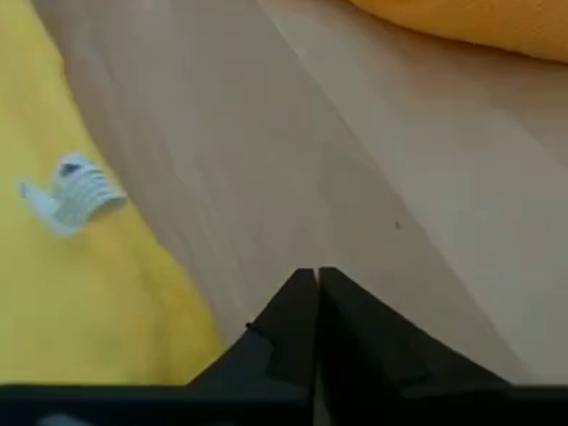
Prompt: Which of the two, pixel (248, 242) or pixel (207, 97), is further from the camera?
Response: pixel (207, 97)

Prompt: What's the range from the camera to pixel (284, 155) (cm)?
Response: 13.8

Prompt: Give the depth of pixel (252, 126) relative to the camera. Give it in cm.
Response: 14.7

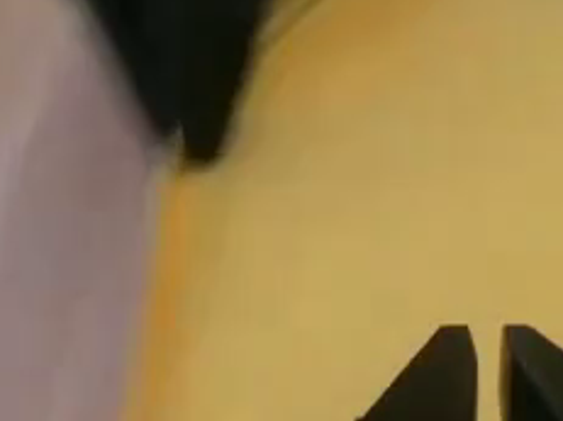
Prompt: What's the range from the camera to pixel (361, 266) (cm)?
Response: 17.8

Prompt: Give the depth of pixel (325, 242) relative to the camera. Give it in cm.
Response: 18.6

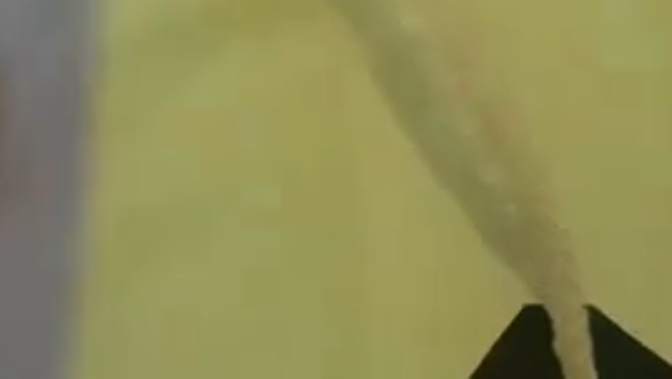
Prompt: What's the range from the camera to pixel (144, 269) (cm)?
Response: 19.0

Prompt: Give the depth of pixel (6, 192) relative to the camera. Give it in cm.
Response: 20.7

